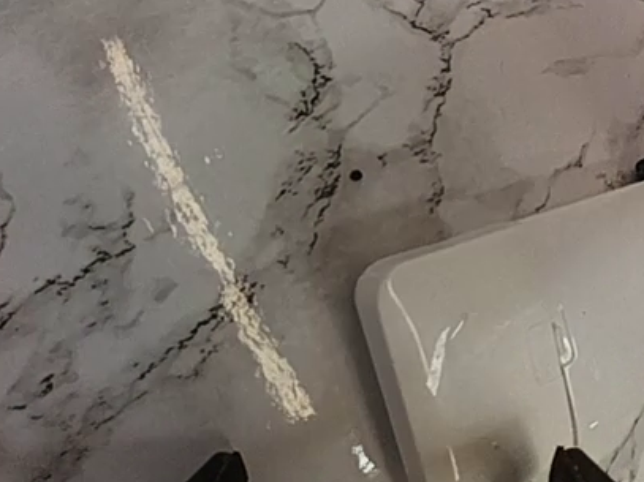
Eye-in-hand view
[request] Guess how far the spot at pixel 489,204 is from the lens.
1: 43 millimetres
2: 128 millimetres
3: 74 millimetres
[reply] 2: 128 millimetres
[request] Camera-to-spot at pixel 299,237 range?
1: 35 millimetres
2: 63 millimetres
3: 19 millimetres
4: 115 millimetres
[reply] 4: 115 millimetres
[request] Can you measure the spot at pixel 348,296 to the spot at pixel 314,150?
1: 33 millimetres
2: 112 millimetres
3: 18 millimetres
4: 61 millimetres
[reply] 1: 33 millimetres
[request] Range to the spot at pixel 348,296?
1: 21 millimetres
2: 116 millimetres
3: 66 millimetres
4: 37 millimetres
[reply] 2: 116 millimetres
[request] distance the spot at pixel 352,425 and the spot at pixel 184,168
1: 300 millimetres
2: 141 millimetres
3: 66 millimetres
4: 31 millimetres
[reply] 3: 66 millimetres
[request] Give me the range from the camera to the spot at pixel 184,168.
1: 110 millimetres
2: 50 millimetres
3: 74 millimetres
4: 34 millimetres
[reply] 1: 110 millimetres
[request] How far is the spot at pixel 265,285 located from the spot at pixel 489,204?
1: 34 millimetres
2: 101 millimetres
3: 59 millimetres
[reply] 3: 59 millimetres
